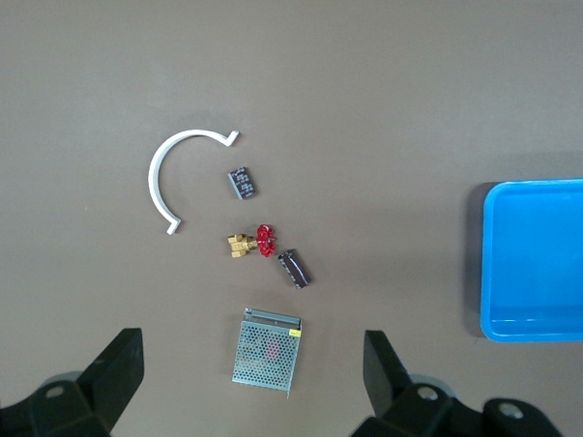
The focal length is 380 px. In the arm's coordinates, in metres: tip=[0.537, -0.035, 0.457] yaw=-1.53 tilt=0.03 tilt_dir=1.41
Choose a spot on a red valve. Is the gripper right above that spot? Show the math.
Red valve: pixel (266, 239)
Going straight down, the gripper lands at: (279, 223)
Gap right in the picture ~ -0.019 m
Gap up in the picture ~ -0.019 m
Picture right, in the arm's axes = (cos(yaw), sin(yaw)) = (cos(-1.53), sin(-1.53)) = (0.041, -0.999)
Picture up, in the arm's axes = (-sin(yaw), cos(yaw)) = (0.999, 0.041)
Move = gap right * picture right + gap up * picture up = -0.019 * (0.041, -0.999) + (-0.019) * (0.999, 0.041) = (-0.020, 0.018) m
Goal = tip + move = (0.537, -0.035) + (-0.020, 0.018) = (0.517, -0.017) m
Distance to move = sqrt((-0.020)**2 + 0.018**2) = 0.027 m
Lined up (within 0.02 m)? 0.027 >= 0.02, so no
